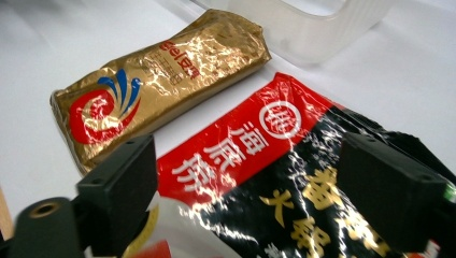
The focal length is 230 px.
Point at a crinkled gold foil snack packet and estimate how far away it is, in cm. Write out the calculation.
Position in the image: (147, 86)
Opposite edges: (65, 135), (260, 28)
Size in pixels = √((260 - 65)² + (135 - 28)²) = 222 px
True size ≈ 17.7 cm
Depth = focal length × true size / size in pixels = 230 × 17.7 / 222 = 18.3 cm
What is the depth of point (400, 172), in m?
0.063
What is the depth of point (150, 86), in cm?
17.2
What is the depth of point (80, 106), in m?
0.167
